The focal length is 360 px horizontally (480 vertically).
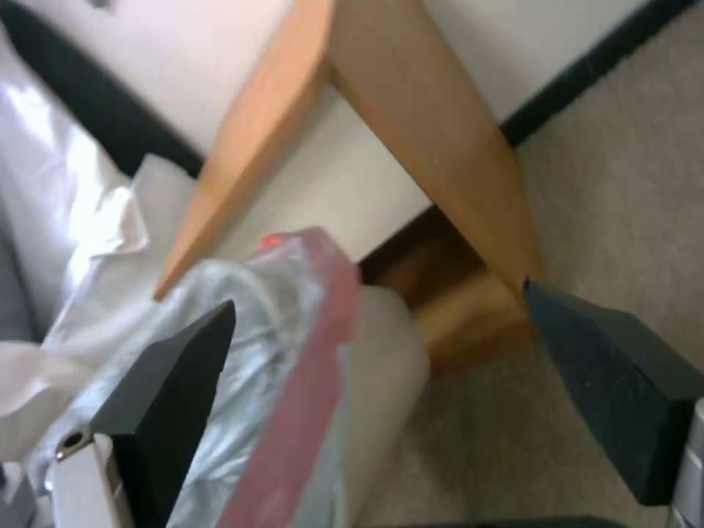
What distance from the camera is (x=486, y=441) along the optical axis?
527 mm

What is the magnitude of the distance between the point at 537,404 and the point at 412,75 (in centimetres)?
37.1

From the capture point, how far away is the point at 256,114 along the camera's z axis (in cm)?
41.2

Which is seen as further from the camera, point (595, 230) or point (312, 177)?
point (595, 230)

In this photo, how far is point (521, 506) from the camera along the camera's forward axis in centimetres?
46.3

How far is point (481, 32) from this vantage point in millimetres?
573

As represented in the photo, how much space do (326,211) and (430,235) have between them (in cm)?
34.5

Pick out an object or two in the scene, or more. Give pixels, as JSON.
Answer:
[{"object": "trash can", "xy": [392, 345]}]

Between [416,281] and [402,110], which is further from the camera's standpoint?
[416,281]

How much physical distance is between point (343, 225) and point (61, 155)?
527 millimetres

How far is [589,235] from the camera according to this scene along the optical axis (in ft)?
1.701

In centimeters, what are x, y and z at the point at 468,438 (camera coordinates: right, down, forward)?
(18.0, 20.1, 54.9)

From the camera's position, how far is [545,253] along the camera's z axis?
56.1cm

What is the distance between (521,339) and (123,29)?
765 mm

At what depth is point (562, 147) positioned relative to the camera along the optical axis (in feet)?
1.979

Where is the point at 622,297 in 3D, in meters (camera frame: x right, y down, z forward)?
(0.352, 0.031, 0.458)

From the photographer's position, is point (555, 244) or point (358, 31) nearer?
point (358, 31)

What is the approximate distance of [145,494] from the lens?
0.078 metres
